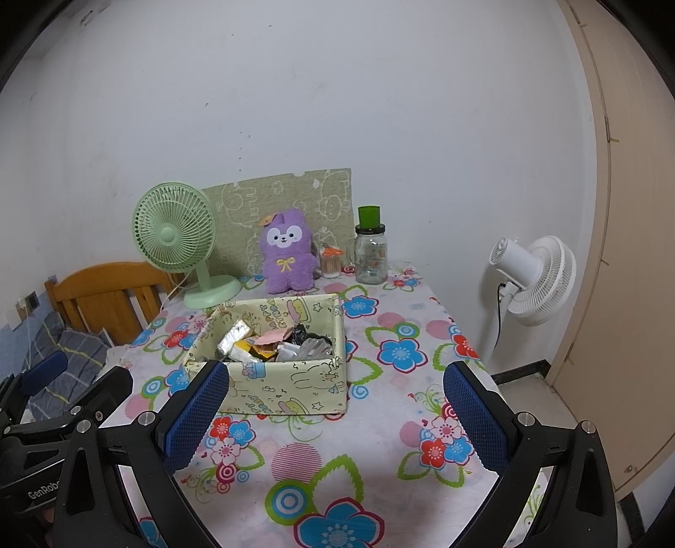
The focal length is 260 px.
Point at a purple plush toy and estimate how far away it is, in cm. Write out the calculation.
Location: (288, 256)
Endpoints: (262, 253), (310, 248)
Span in the image = √((310 - 262)² + (253 - 248)²) = 48 px
Physical span ≈ 12.5 cm
Depth = focal length · physical span / span in the image = 260 · 12.5 / 48 = 67.7 cm
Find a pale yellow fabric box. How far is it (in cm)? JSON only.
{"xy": [291, 382], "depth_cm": 27.0}
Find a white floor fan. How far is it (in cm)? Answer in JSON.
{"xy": [536, 278], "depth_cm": 57.9}
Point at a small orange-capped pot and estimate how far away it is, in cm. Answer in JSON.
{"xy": [330, 261], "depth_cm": 67.0}
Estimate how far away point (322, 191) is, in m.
0.672
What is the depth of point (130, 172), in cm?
58.4
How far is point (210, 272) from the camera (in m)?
0.754
